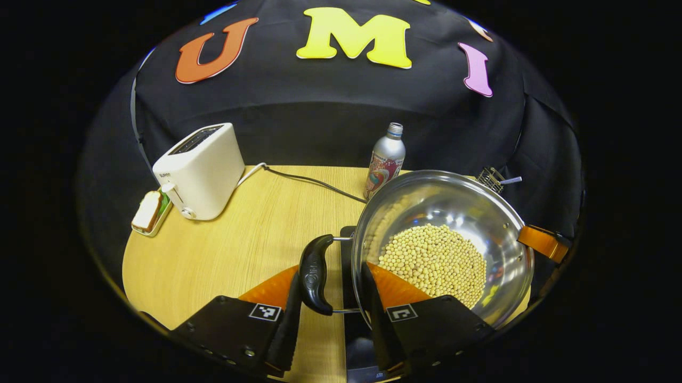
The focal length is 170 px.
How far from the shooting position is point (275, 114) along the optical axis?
17.55 inches

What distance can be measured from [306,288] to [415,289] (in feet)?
0.255

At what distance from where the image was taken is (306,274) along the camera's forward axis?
11.5 cm

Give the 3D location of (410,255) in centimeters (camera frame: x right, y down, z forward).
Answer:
(8.6, 8.3, 18.4)

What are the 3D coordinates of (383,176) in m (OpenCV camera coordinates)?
(0.080, -0.040, 0.309)

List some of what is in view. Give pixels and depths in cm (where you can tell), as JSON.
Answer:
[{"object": "metal bottle", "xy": [384, 159], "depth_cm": 28.7}, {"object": "steel pot", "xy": [458, 202], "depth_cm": 20.6}, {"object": "green plate", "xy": [157, 226]}, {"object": "white toaster", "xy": [200, 171], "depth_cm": 22.6}, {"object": "black induction cooktop", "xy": [362, 351]}]

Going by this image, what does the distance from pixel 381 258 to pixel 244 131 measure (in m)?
0.564

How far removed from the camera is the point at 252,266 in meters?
0.227

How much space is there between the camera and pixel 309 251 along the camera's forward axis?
131mm

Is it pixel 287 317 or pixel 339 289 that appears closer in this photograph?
pixel 287 317

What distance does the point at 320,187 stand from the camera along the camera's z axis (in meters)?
0.400

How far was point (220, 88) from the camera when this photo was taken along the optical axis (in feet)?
1.115

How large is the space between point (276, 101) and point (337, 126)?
0.211 metres

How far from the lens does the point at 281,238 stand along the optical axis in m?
0.282

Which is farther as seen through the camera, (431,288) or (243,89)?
(243,89)

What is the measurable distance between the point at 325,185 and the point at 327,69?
38.7cm

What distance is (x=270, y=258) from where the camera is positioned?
24.6cm

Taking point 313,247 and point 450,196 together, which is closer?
point 313,247
